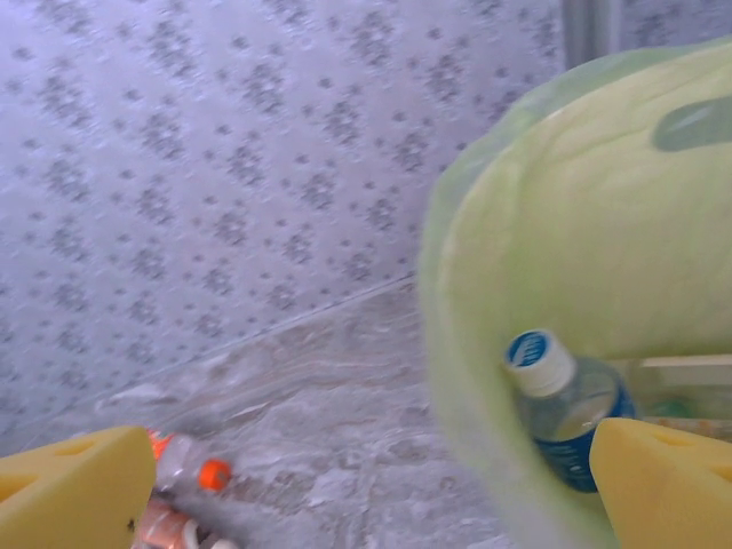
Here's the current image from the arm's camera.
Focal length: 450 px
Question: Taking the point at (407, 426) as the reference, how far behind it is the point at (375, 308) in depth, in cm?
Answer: 12.9 cm.

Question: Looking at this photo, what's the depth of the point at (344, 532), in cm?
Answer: 41.6 cm.

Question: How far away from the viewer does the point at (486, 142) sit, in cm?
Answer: 21.9 cm.

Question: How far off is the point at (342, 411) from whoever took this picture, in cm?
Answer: 50.6 cm.

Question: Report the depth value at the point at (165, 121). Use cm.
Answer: 44.4 cm.

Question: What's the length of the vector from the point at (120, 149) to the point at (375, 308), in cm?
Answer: 34.5 cm.

